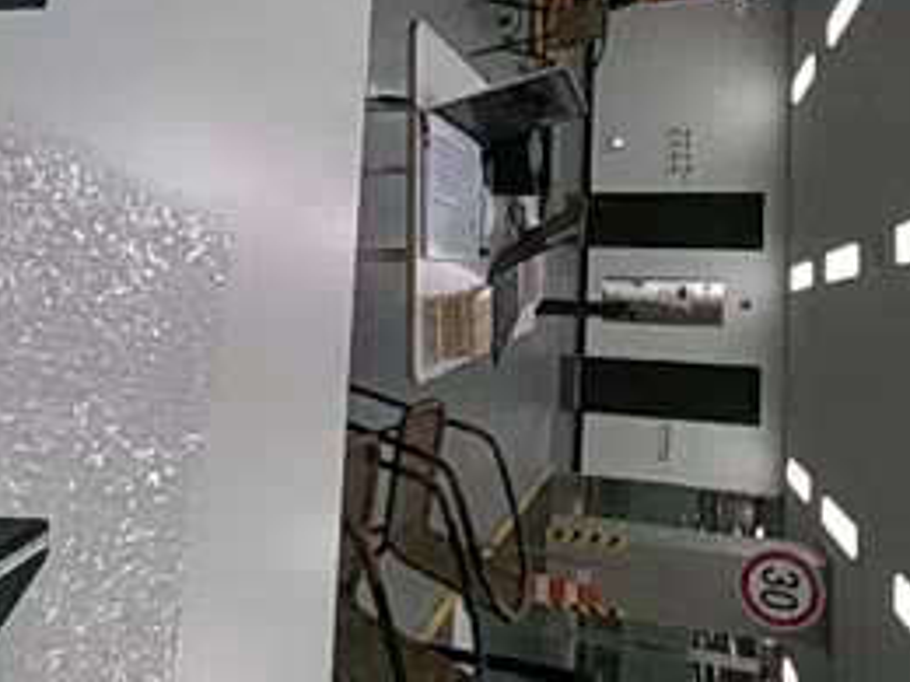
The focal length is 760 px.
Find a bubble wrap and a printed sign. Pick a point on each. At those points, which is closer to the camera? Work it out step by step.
Bubble wrap: at (33, 288), depth ≈ 32.3 cm
Printed sign: at (782, 585), depth ≈ 423.3 cm
Compare the depths: 32.3 < 423.3
Closer: bubble wrap
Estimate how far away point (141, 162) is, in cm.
40.6
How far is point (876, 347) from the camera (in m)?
5.688
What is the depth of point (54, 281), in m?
0.334
